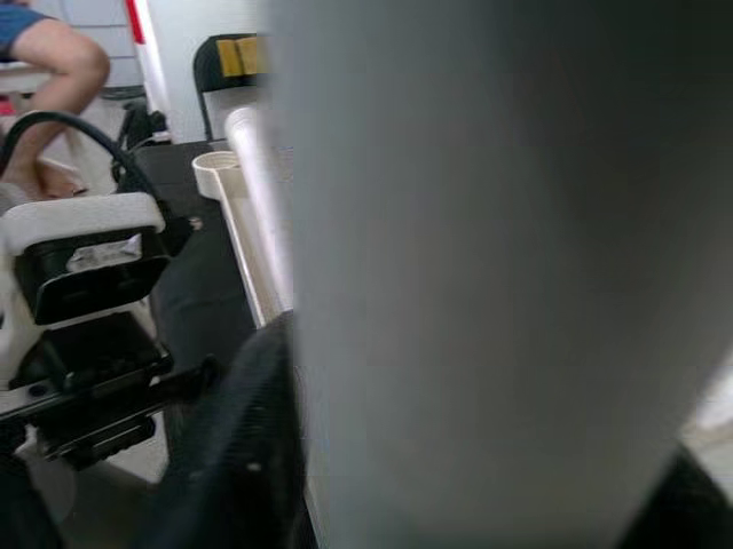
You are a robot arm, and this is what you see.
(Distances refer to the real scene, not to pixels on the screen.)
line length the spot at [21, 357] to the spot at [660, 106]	20 cm.
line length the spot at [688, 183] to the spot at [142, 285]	16 cm.
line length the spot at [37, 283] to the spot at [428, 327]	13 cm.
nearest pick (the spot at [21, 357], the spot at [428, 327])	The spot at [428, 327].
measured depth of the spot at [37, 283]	13 cm.
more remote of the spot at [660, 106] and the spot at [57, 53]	The spot at [57, 53].
